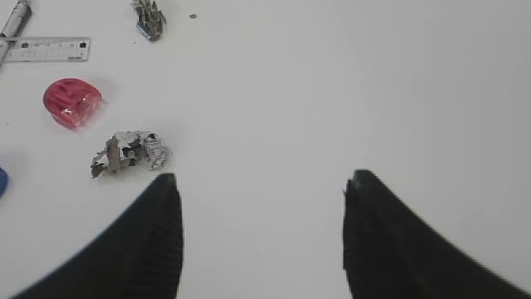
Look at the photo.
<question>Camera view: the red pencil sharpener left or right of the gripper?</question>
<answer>left</answer>
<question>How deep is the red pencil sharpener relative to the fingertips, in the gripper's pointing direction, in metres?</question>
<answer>0.260 metres</answer>
